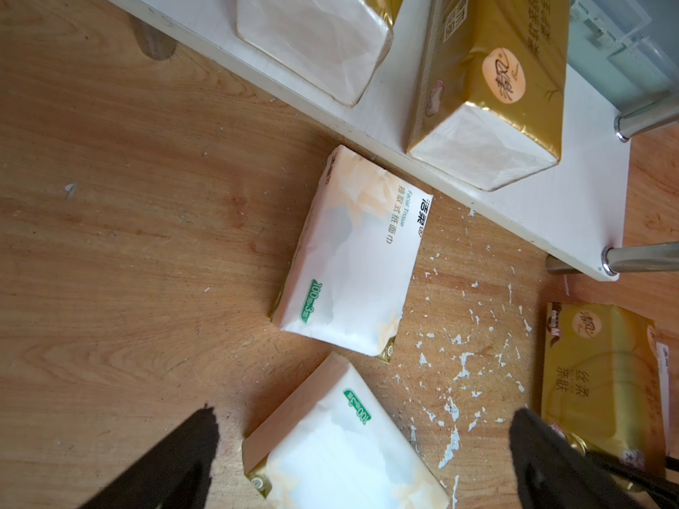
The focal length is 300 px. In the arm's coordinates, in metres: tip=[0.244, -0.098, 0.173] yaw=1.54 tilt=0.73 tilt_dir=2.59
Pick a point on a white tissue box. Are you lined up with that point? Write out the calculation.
White tissue box: pixel (344, 293)
Spot straight below the gripper: (279, 349)
Error right in the image ≈ 0.034 m
Error up in the image ≈ 0.041 m
Image right, in the arm's axes = (cos(yaw), sin(yaw)) = (cos(1.54), sin(1.54)) = (0.031, 1.000)
Image up, in the arm's axes = (-sin(yaw), cos(yaw)) = (-1.000, 0.031)
Move = error right × image right + error up × image up = 0.034 × (0.031, 1.000) + 0.041 × (-1.000, 0.031) = (-0.040, 0.035) m
New position = tip + move = (0.244, -0.098) + (-0.040, 0.035) = (0.204, -0.063) m
Distance to move = √((-0.040)² + 0.035²) = 0.053 m
Lined up (within 0.02 m)? 0.053 ≥ 0.02, so no
